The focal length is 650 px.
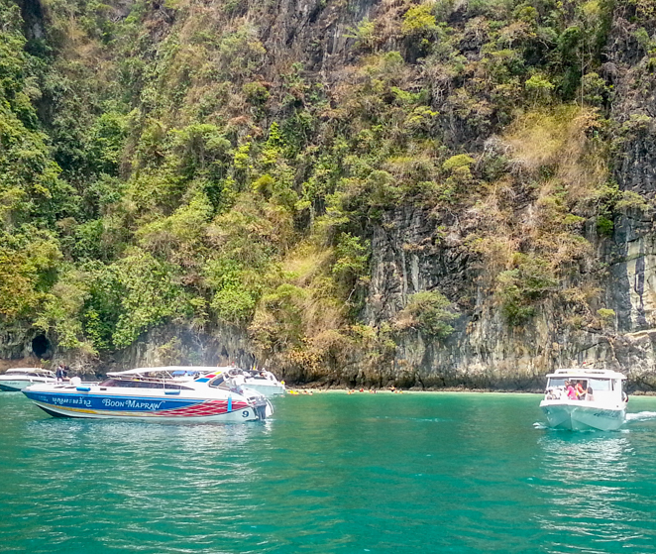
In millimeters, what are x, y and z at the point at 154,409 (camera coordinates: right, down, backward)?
(-7216, 5509, -26676)

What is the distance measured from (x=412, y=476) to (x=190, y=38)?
64.6m

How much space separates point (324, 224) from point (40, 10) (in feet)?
150

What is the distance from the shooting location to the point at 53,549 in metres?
9.89

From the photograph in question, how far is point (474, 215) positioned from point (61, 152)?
140ft

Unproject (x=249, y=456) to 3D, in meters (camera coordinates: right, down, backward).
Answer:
(-2.28, 5.18, -18.63)

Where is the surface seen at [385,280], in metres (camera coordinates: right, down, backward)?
(4.44, 0.31, -50.14)

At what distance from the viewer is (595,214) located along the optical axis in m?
46.2

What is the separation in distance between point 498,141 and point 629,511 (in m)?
41.0

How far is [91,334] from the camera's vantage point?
55.3 m

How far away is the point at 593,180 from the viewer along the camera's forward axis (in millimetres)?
47226

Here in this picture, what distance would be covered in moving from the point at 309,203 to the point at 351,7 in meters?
22.0

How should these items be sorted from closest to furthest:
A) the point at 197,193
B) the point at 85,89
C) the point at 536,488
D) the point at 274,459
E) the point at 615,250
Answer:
the point at 536,488, the point at 274,459, the point at 615,250, the point at 197,193, the point at 85,89

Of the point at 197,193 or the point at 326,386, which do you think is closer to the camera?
the point at 326,386

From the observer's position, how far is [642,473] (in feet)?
55.5

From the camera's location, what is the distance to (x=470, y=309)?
155ft

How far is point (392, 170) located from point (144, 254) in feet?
73.4

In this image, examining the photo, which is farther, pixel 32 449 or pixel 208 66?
pixel 208 66

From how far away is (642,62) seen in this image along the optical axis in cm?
4742

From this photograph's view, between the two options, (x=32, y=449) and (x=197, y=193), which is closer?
(x=32, y=449)

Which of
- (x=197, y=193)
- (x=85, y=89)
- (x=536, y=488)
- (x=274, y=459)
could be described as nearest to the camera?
(x=536, y=488)

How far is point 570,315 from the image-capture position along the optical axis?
4516 cm

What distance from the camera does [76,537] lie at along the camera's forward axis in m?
10.5
